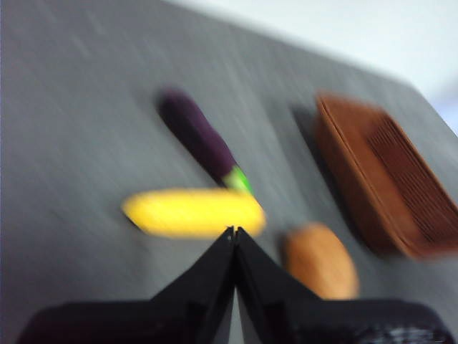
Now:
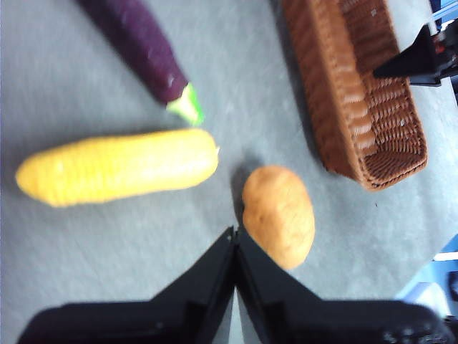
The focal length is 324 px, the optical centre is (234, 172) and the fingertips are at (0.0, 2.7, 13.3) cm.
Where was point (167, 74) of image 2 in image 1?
[221, 158]
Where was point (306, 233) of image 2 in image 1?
[347, 278]
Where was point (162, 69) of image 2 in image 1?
[217, 155]
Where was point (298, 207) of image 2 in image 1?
[336, 254]
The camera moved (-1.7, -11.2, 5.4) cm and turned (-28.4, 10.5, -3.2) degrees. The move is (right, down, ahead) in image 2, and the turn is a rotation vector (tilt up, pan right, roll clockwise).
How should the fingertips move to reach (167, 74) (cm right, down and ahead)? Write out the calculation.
In image 1: (221, 158)
Lens distortion: small
Corrected for the turn = (221, 158) rotated by (28.4, -10.5, 3.2) degrees = (158, -28)
Parallax in y = -28 - 74 = -102 px
Pixels from centre = -28 - 172 = -200 px
Depth = (focal length * move down - pixels from centre * move ahead) / parallax = (324 * (-11.2) - (-200) * 5.4) / (-102) = (-3628.8 - (-1080)) / (-102) = -2548.8 / (-102) = 25.0 cm
Right of the camera = (x - centre x) * depth / focal length = (167 - 234) * 25.0 / 324 = -5.2 cm
Down from the camera = (y - centre y) * depth / focal length = (74 - 172) * 25.0 / 324 = -7.6 cm
From the fingertips = (right, down, depth) - fingertips = (-5.2, -7.6, 25.0) - (0.0, 2.7, 13.3) = (-5.2, -10.3, 11.7) cm
Would closing now pinch that exact spot? no
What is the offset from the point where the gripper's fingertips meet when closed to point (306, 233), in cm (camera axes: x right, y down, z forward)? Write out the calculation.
In image 1: (347, 278)
Lens distortion: small
Corrected for the turn = (347, 278) rotated by (28.4, -10.5, 3.2) degrees = (279, 116)
Parallax in y = 116 - 233 = -117 px
Pixels from centre = 116 - 172 = -56 px
Depth = (focal length * move down - pixels from centre * move ahead) / parallax = (324 * (-11.2) - (-56) * 5.4) / (-117) = (-3628.8 - (-302.4)) / (-117) = -3326.4 / (-117) = 28.4 cm
Right of the camera = (x - centre x) * depth / focal length = (306 - 234) * 28.4 / 324 = 6.3 cm
Down from the camera = (y - centre y) * depth / focal length = (233 - 172) * 28.4 / 324 = 5.3 cm
From the fingertips = (right, down, depth) - fingertips = (6.3, 5.3, 28.4) - (0.0, 2.7, 13.3) = (6.3, 2.6, 15.1) cm
Would closing now pinch that exact spot? no
